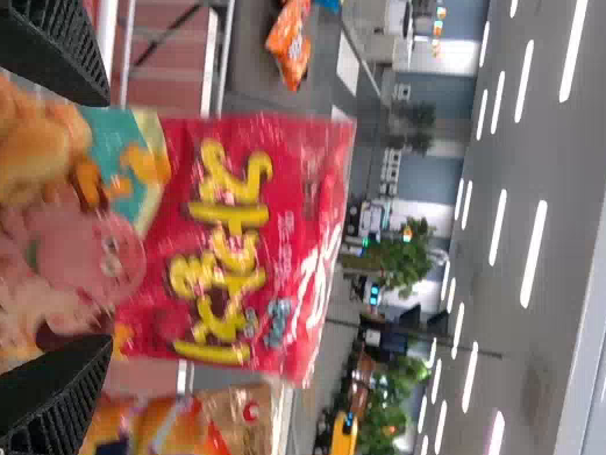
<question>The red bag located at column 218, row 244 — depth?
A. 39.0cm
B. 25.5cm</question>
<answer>B</answer>
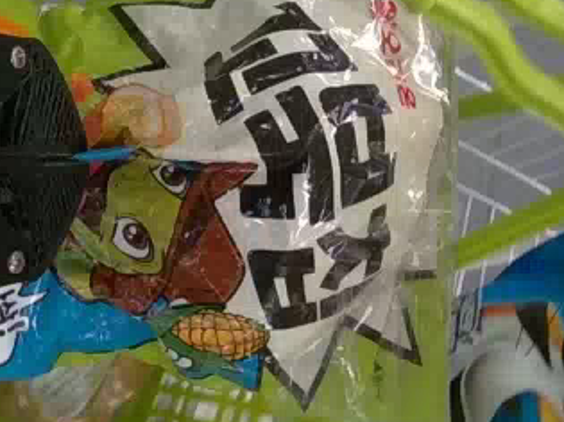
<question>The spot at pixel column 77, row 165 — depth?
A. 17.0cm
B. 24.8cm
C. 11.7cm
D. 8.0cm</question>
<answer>A</answer>
